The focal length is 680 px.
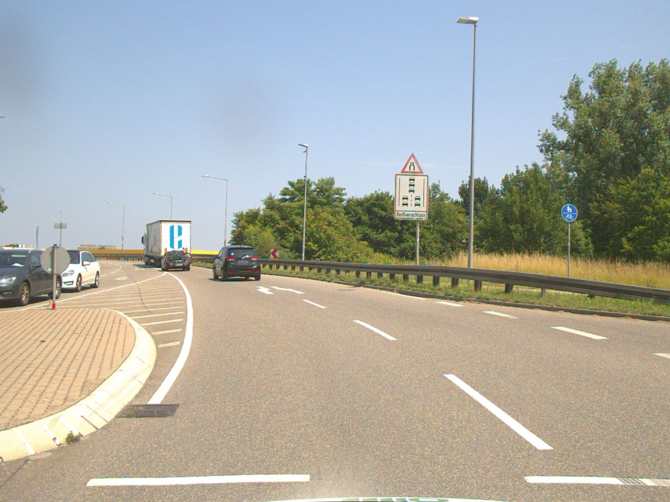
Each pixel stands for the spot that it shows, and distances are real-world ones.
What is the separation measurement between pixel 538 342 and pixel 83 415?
6908 mm

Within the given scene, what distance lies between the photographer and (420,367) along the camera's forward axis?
831cm

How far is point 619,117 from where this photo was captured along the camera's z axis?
75.2 metres

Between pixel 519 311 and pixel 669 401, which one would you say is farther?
pixel 519 311

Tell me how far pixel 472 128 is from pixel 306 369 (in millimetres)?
14959

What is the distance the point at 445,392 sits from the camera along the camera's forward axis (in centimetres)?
701

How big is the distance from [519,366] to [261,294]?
1354 centimetres

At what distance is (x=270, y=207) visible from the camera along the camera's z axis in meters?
68.7

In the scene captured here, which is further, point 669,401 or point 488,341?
point 488,341

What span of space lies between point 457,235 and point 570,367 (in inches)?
2697

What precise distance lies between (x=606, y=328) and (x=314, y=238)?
4565 cm

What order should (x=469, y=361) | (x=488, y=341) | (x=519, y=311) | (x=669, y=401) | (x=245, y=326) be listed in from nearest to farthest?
(x=669, y=401), (x=469, y=361), (x=488, y=341), (x=245, y=326), (x=519, y=311)

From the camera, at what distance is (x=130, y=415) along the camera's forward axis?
6202 millimetres

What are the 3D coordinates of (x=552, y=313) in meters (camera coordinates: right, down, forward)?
(4.59, 1.25, 14.13)

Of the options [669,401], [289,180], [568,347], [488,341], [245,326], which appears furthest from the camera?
[289,180]

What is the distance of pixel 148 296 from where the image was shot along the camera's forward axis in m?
21.1

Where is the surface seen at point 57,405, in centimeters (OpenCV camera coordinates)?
(-237, 126, 587)

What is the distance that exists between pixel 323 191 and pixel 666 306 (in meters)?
59.8

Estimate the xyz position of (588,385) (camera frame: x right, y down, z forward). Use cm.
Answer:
(273, 138, 717)

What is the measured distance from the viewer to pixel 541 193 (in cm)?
6664

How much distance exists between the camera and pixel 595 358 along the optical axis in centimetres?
888

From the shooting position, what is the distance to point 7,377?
7.27 m

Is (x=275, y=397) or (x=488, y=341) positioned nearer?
(x=275, y=397)
